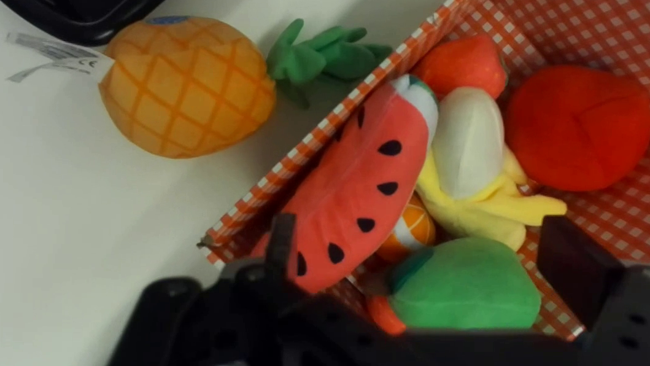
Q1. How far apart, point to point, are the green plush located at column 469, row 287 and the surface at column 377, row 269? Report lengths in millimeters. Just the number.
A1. 76

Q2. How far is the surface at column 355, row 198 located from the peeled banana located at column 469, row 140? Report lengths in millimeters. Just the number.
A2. 70

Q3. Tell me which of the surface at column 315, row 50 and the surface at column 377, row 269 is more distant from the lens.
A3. surface at column 377, row 269

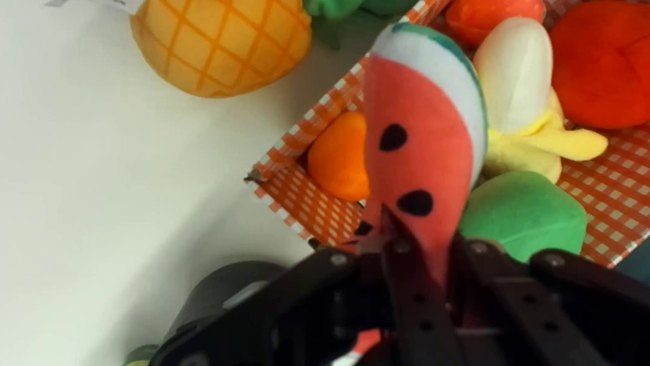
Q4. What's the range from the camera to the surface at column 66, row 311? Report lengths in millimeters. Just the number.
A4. 338

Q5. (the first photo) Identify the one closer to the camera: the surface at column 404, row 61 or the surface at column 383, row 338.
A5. surface at column 383, row 338

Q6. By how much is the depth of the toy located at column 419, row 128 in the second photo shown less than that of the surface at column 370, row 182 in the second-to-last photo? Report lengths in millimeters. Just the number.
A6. 92

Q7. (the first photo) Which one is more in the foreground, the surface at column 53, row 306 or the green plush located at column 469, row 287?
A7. green plush located at column 469, row 287

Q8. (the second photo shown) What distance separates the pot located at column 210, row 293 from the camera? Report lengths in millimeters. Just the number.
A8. 286

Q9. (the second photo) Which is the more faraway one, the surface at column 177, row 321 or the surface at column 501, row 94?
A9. surface at column 177, row 321

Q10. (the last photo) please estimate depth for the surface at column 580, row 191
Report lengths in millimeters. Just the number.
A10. 288

